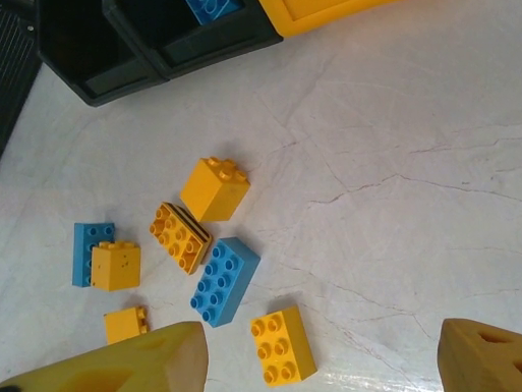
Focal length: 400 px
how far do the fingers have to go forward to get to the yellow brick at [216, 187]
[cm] Approximately 19.7 cm.
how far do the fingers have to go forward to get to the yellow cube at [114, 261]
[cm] Approximately 23.5 cm.
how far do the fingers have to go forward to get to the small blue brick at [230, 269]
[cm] Approximately 17.0 cm.
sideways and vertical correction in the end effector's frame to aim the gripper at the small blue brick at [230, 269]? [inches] Shift 2.5 in to the left and 4.3 in down.
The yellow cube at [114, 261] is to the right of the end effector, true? no
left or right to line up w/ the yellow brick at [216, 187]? For the yellow brick at [216, 187], it's left.
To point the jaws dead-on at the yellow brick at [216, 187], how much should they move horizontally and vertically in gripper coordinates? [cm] Aligning the claw with the yellow brick at [216, 187] in the gripper's frame takes 7.5 cm to the left and 5.5 cm down.
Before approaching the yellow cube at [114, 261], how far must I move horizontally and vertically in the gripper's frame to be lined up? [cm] In the gripper's own frame, pointing the fingers straight at the yellow cube at [114, 261] calls for a shift of 18.9 cm to the left and 14.9 cm down.
